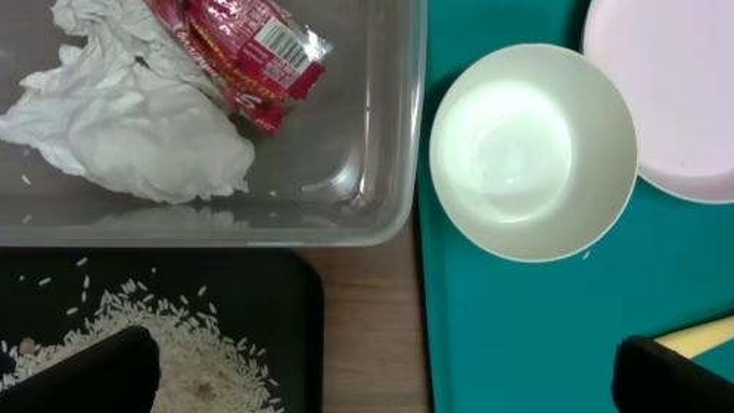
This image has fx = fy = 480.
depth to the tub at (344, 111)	292 mm
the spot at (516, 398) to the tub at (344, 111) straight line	216 mm
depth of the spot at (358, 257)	302 mm
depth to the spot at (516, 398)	313 mm
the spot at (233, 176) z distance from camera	261 mm
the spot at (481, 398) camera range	311 mm
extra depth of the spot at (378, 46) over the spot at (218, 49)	40 mm
